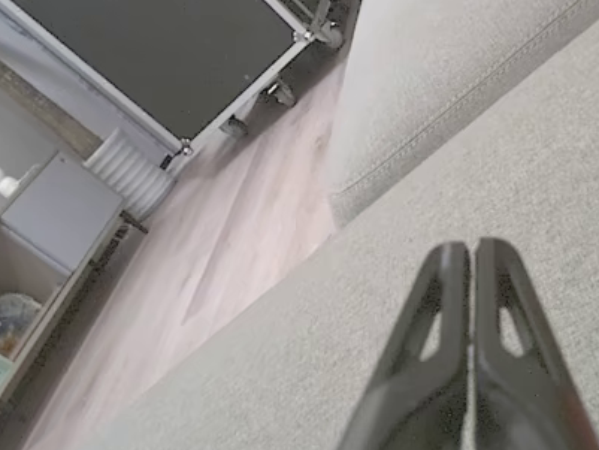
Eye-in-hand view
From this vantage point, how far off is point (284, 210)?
Approx. 6.7 feet.
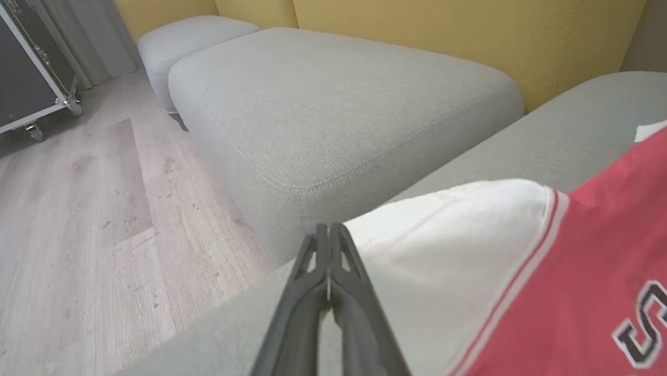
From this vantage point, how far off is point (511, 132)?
Approx. 1.4 feet.
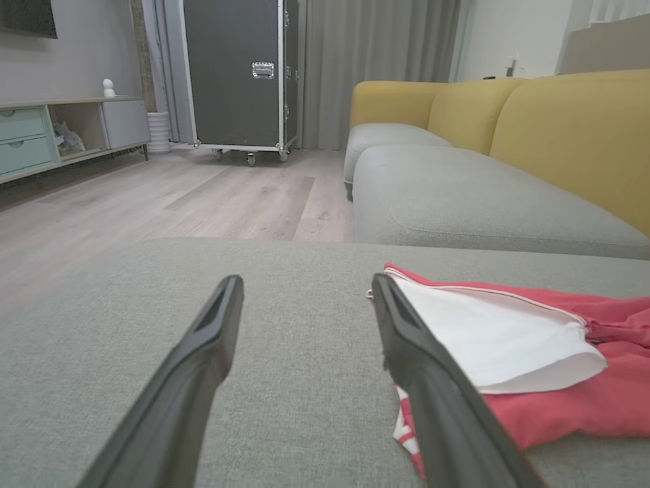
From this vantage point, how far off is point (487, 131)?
Approx. 5.3 feet.
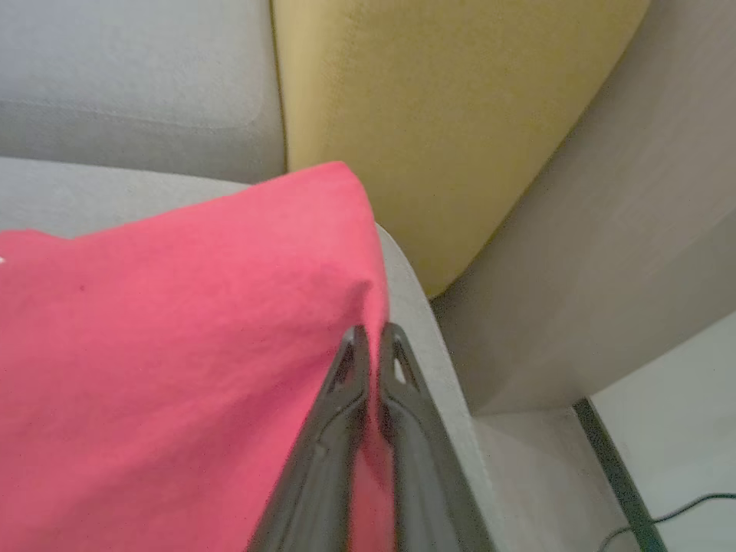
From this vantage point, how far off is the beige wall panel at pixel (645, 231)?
Approx. 1.3 feet.
